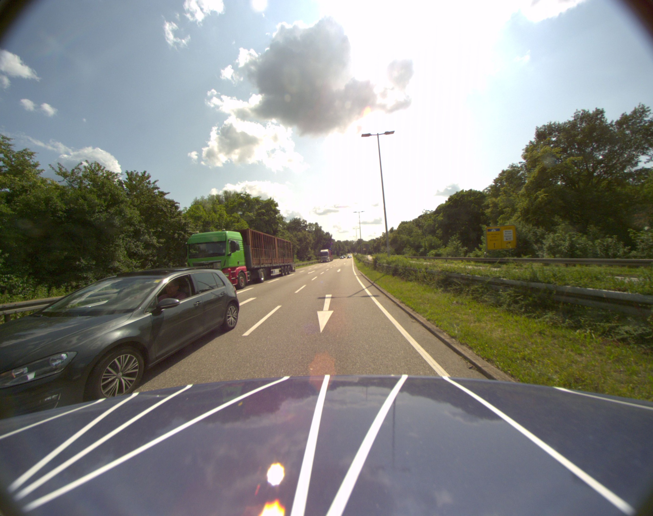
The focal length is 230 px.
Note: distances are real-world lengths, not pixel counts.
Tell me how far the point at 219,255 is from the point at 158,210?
38.4 ft

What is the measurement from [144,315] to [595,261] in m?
19.8

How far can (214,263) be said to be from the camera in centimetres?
1222

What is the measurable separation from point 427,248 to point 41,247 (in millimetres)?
52703

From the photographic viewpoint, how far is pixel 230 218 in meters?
30.7

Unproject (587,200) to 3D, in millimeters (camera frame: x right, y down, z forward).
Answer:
(26207, -6051, 23132)

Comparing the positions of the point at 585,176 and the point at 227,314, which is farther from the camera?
the point at 585,176

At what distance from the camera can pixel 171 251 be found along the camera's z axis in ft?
59.9

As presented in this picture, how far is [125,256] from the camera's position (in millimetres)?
14119

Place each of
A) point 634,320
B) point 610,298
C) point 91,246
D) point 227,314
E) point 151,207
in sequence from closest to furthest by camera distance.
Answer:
point 634,320
point 610,298
point 227,314
point 91,246
point 151,207

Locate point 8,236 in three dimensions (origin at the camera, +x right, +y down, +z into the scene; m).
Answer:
(-12.64, -0.93, 9.08)

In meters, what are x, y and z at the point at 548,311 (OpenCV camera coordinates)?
(3.91, 0.90, 4.07)

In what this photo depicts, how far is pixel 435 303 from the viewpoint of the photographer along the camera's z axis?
666 cm

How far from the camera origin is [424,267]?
10.6 meters

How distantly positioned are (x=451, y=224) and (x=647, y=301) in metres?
62.7

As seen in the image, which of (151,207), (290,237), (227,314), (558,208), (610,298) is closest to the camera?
(610,298)

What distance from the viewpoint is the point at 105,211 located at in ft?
40.0

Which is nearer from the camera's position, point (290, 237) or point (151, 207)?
point (151, 207)

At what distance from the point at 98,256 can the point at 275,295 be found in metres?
10.0

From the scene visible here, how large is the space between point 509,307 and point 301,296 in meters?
7.34

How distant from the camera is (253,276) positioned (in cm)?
1672

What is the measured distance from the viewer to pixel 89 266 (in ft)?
38.4

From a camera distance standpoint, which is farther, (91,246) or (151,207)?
(151,207)
